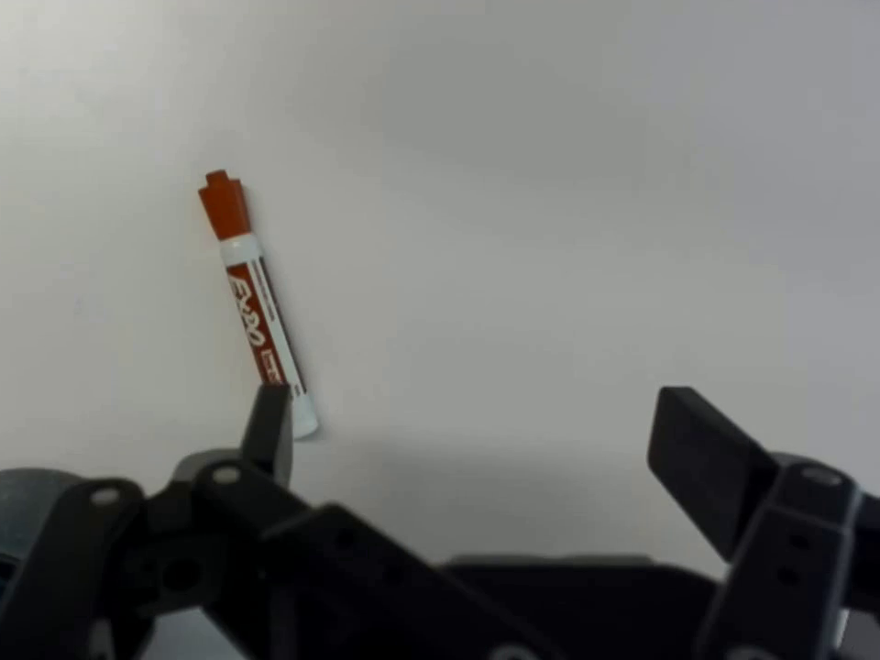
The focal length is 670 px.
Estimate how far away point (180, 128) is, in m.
0.284
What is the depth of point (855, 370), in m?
0.362
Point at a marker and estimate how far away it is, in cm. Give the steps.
Pixel: (222, 195)
Endpoints: (214, 171), (302, 437)
Span in the image = √((302 − 214)² + (437 − 171)²) = 280 px
Physical span ≈ 12.4 cm
Depth = focal length × physical span ÷ span in the image = 670 × 12.4 ÷ 280 = 29.7 cm
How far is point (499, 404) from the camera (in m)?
0.328
